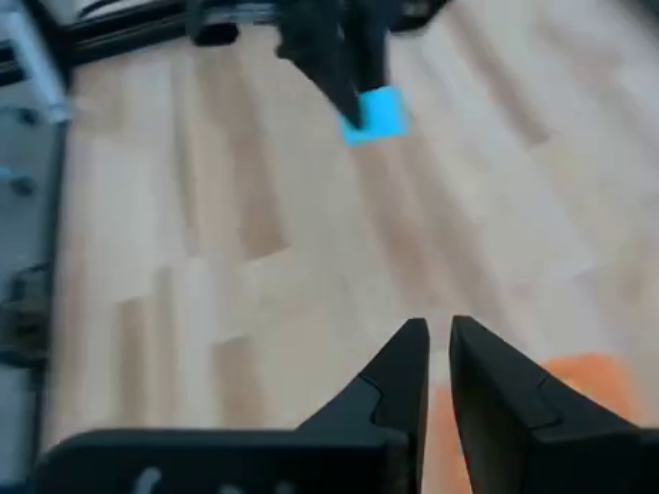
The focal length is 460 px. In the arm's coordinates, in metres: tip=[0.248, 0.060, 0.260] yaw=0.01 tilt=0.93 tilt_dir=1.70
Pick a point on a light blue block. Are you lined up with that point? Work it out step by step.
Light blue block: pixel (385, 123)
Going straight down, the gripper lands at: (466, 480)
Error right in the picture ≈ -0.033 m
Error up in the picture ≈ 0.191 m
Picture right, in the arm's axes = (cos(yaw), sin(yaw)) = (cos(0.01), sin(0.01)) = (1.000, 0.010)
Picture up, in the arm's axes = (-sin(yaw), cos(yaw)) = (-0.010, 1.000)
Move = error right * picture right + error up * picture up = -0.033 * (1.000, 0.010) + 0.191 * (-0.010, 1.000) = (-0.035, 0.191) m
New position = tip + move = (0.248, 0.060) + (-0.035, 0.191) = (0.213, 0.251) m
Distance to move = sqrt((-0.035)^2 + 0.191^2) = 0.194 m
Lined up (within 0.02 m)? 0.194 >= 0.02, so no
